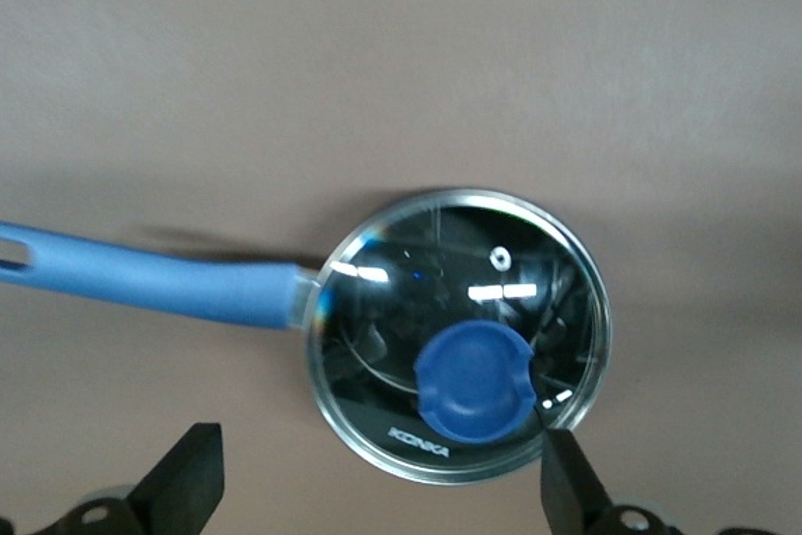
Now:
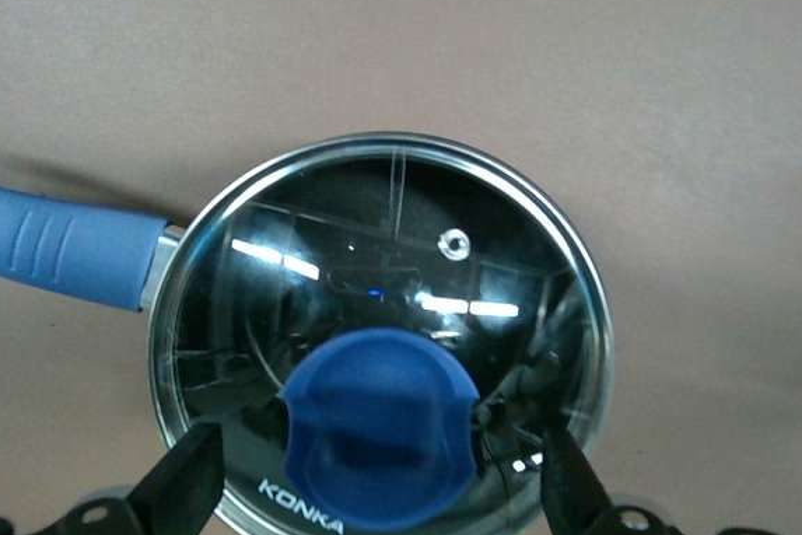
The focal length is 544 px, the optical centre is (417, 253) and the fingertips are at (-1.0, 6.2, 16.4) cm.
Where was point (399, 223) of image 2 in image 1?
[461, 250]
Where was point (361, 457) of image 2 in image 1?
[466, 400]
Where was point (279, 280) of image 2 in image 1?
[385, 297]
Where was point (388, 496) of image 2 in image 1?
[484, 421]
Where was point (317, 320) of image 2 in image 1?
[414, 319]
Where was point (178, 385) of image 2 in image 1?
[325, 376]
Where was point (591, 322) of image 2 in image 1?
[593, 296]
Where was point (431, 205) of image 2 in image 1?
[480, 232]
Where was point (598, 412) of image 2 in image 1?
[604, 356]
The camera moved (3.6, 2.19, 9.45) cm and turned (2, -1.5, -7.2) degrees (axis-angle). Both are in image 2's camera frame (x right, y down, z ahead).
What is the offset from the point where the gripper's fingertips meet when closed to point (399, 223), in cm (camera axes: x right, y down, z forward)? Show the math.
Match in image 1: (461, 250)
Lens distortion: small
With the camera's turn undone = (461, 250) rotated by (-2, 1.5, 7.2) degrees = (474, 275)
Parallax in x = 474 − 399 = 75 px
Pixels from centre = 474 − 417 = 57 px
Depth = (focal length × move right − pixels from centre × move ahead) ÷ parallax = (544 × 3.6 − 57 × 9.45) ÷ 75 = (1958.4 − 538.65) ÷ 75 = 1419.75 ÷ 75 = 18.9 cm
Right of the camera = (x − centre x) × depth ÷ focal length = (399 − 417) × 18.9 ÷ 544 = -0.6 cm
Down from the camera = (y − centre y) × depth ÷ focal length = (223 − 253) × 18.9 ÷ 544 = -1.0 cm
From the fingertips = (right, down, depth) − fingertips = (-0.6, -1.0, 18.9) − (-1.0, 6.2, 16.4) = (0.4, -7.2, 2.5) cm
Is that point where the fingertips would close? no
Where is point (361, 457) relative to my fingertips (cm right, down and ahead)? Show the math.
Match in image 1: (466, 400)
Lens distortion: small
With the camera's turn undone = (466, 400) rotated by (-2, 1.5, 7.2) degrees = (461, 427)
Parallax in x = 461 − 361 = 100 px
Pixels from centre = 461 − 417 = 44 px
Depth = (focal length × move right − pixels from centre × move ahead) ÷ parallax = (544 × 3.6 − 44 × 9.45) ÷ 100 = (1958.4 − 415.8) ÷ 100 = 1542.6 ÷ 100 = 15.4 cm
Right of the camera = (x − centre x) × depth ÷ focal length = (361 − 417) × 15.4 ÷ 544 = -1.6 cm
Down from the camera = (y − centre y) × depth ÷ focal length = (457 − 253) × 15.4 ÷ 544 = 5.8 cm
From the fingertips = (right, down, depth) − fingertips = (-1.6, 5.8, 15.4) − (-1.0, 6.2, 16.4) = (-0.6, -0.4, -1.0) cm
Is that point where the fingertips would close? yes
